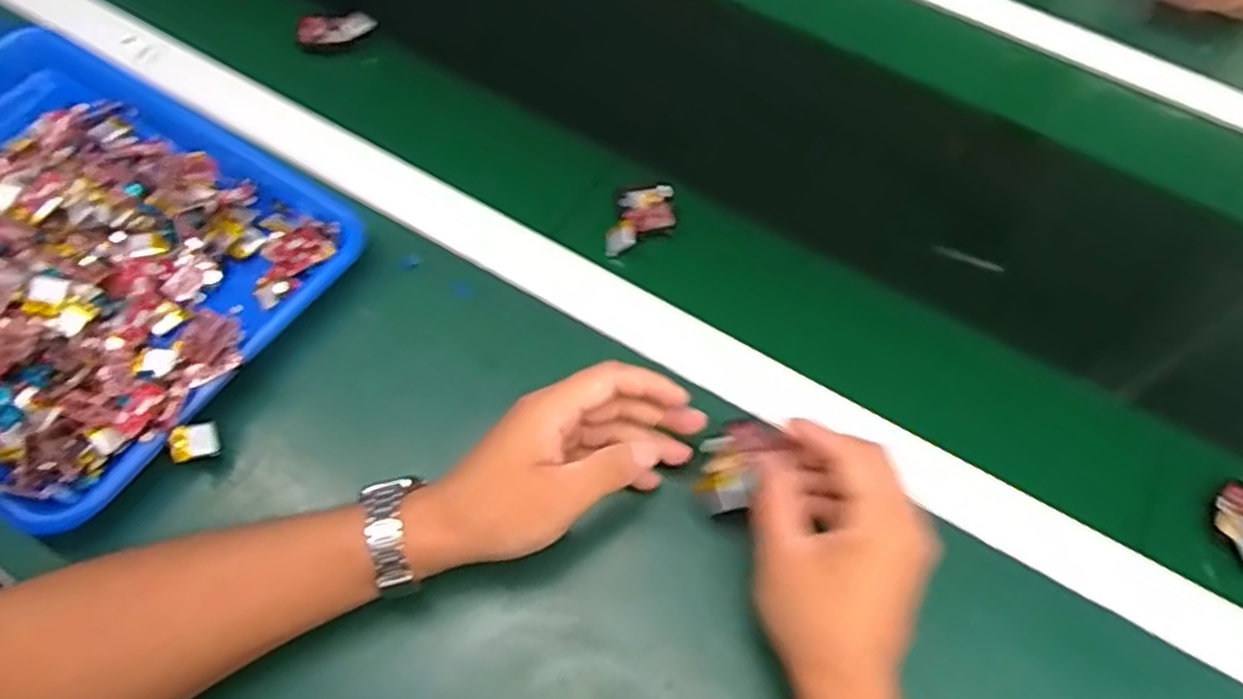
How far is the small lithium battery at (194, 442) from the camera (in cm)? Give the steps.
Edge pixels: (167, 447), (219, 436)
Physical size: about 2.9 cm
Size in pixels = sqrt((219 - 167)^2 + (447 - 436)^2) = 53 px
Focal length: about 760 px
Depth = focal length * physical size / size in pixels = 760 * 2.9 / 53 = 41.6 cm
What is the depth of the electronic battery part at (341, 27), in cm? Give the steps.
Edge pixels: (295, 33), (377, 26)
Physical size: about 6.5 cm
Size in pixels = sqrt((377 - 295)^2 + (33 - 26)^2) = 82 px
Depth = focal length * physical size / size in pixels = 760 * 6.5 / 82 = 60.2 cm
